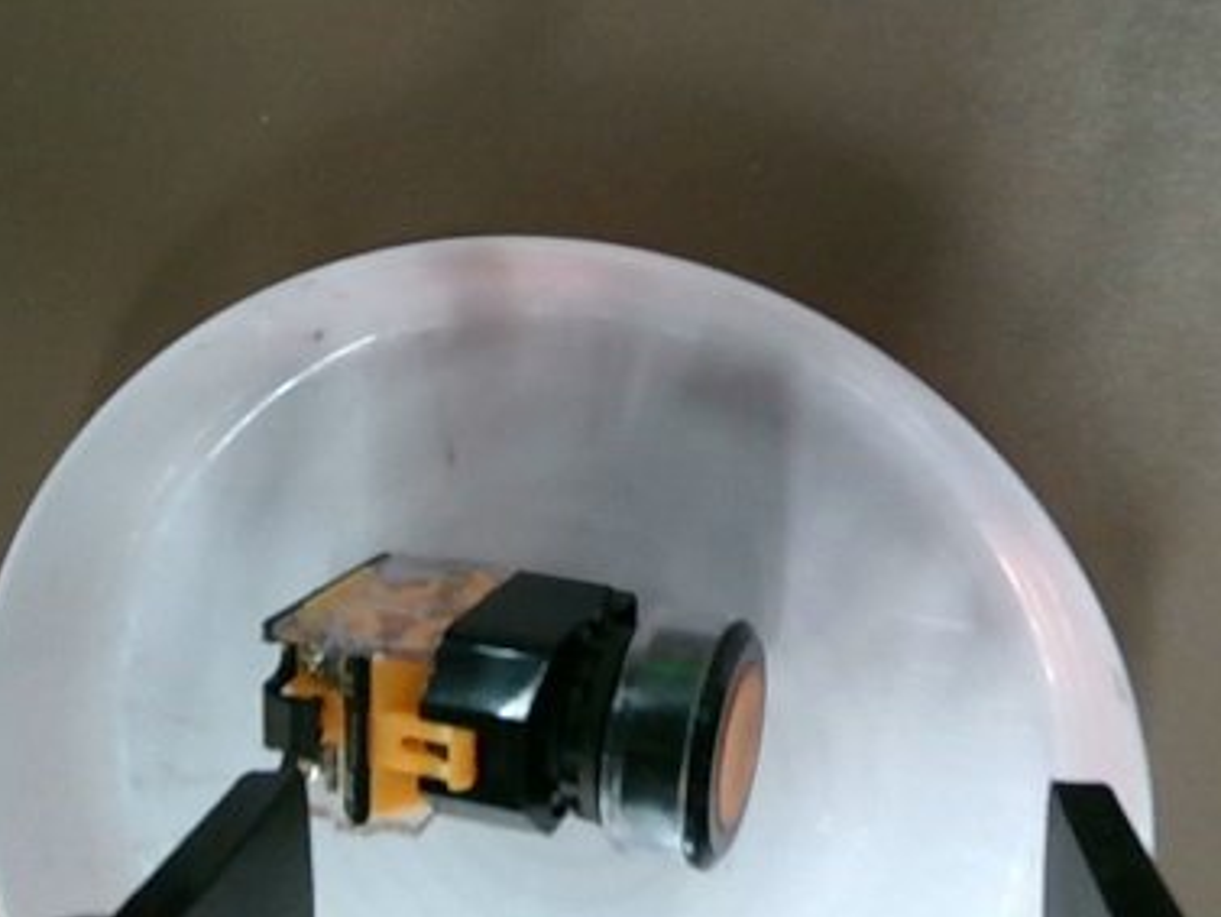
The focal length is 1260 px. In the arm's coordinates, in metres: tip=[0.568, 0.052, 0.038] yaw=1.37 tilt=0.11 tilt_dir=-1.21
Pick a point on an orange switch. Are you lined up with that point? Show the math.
Orange switch: at (523, 720)
Spot straight below the gripper: (694, 794)
Offset right in the picture ≈ -0.023 m
Offset up in the picture ≈ 0.009 m
Picture right, in the arm's axes = (cos(yaw), sin(yaw)) = (cos(1.37), sin(1.37)) = (0.199, 0.980)
Picture up, in the arm's axes = (-sin(yaw), cos(yaw)) = (-0.980, 0.199)
Move = offset right × picture right + offset up × picture up = -0.023 × (0.199, 0.980) + 0.009 × (-0.980, 0.199) = (-0.013, -0.021) m
Goal = tip + move = (0.568, 0.052) + (-0.013, -0.021) = (0.555, 0.031) m
Distance to move = √((-0.013)² + (-0.021)²) = 0.025 m
Lined up (within 0.02 m)? 0.025 ≥ 0.02, so no
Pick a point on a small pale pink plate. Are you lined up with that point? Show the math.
Small pale pink plate: at (539, 387)
Spot straight below the gripper: (694, 794)
Offset right in the picture ≈ -0.029 m
Offset up in the picture ≈ 0.048 m
Picture right, in the arm's axes = (cos(yaw), sin(yaw)) = (cos(1.37), sin(1.37)) = (0.199, 0.980)
Picture up, in the arm's axes = (-sin(yaw), cos(yaw)) = (-0.980, 0.199)
Move = offset right × picture right + offset up × picture up = -0.029 × (0.199, 0.980) + 0.048 × (-0.980, 0.199) = (-0.053, -0.019) m
Goal = tip + move = (0.568, 0.052) + (-0.053, -0.019) = (0.515, 0.033) m
Distance to move = √((-0.053)² + (-0.019)²) = 0.056 m
Lined up (within 0.02 m)? 0.056 ≥ 0.02, so no
